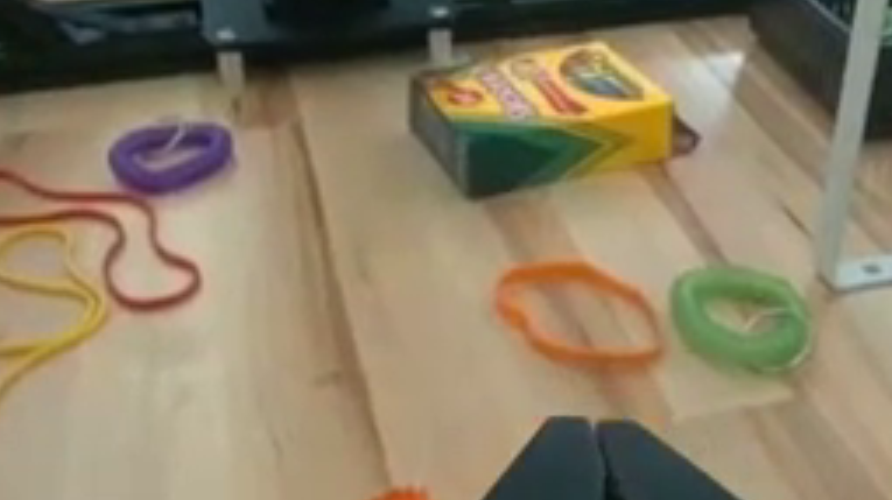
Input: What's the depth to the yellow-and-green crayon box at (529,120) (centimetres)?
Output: About 47.2 cm from the camera.
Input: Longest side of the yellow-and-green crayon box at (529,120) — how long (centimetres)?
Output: Estimated 10.4 cm.
